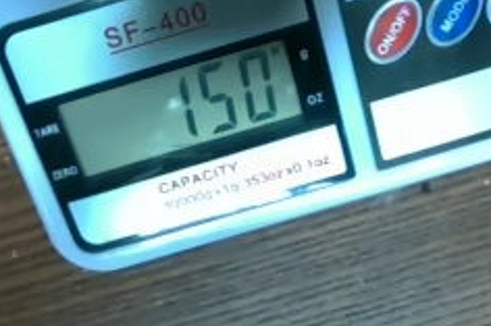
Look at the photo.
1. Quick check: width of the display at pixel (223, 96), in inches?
0.7 inches.
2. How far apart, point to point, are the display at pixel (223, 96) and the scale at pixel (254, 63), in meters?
0.010 meters.
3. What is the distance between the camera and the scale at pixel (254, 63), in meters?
0.151 meters.
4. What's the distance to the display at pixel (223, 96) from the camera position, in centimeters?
15.3 centimeters.
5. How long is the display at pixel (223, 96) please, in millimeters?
52 millimeters.
